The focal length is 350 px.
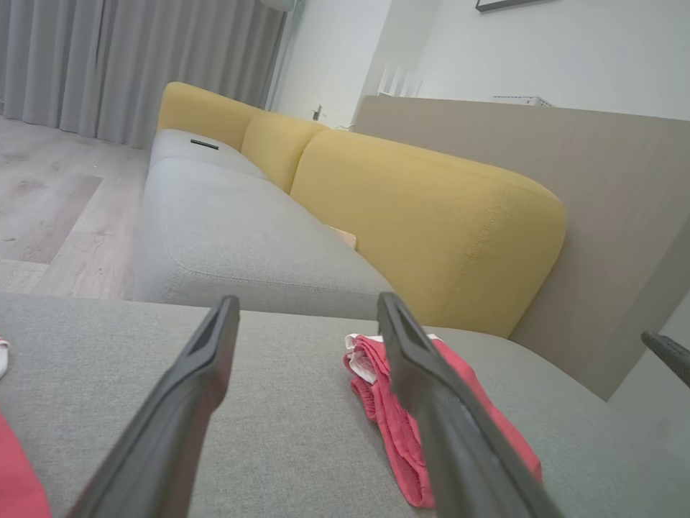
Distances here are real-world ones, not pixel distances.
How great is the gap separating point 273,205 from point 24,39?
3.08m

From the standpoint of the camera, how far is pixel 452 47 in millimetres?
1764

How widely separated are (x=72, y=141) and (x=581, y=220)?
321.9cm

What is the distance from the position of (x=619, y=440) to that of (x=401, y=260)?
21.93 inches

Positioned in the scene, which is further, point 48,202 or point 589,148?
point 48,202

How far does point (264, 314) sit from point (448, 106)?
1.20 meters

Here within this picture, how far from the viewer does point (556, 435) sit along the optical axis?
43.6 cm

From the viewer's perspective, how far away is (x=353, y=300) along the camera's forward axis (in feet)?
2.49

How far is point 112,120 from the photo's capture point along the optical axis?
2.94 meters

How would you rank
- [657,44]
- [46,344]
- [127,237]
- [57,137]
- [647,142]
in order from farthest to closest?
1. [57,137]
2. [127,237]
3. [657,44]
4. [647,142]
5. [46,344]

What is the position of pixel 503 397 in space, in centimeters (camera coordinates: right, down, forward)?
(20.5, 18.1, 47.1)

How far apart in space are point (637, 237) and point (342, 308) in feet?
2.15

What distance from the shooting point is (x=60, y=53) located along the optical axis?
256.5 cm

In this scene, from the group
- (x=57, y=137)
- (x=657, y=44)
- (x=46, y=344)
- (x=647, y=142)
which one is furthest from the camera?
(x=57, y=137)

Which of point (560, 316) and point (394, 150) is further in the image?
point (394, 150)

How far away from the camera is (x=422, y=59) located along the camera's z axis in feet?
6.37

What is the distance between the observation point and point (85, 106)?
2.78 m

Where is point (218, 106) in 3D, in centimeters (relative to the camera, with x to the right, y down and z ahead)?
(-93.3, -112.7, 253.4)

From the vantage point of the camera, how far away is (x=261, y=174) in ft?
5.88

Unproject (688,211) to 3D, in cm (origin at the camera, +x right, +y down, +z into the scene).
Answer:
(67.8, -9.4, 74.4)

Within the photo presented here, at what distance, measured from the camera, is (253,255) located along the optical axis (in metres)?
0.68

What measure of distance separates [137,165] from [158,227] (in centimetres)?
219.6

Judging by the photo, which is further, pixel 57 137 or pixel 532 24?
pixel 57 137
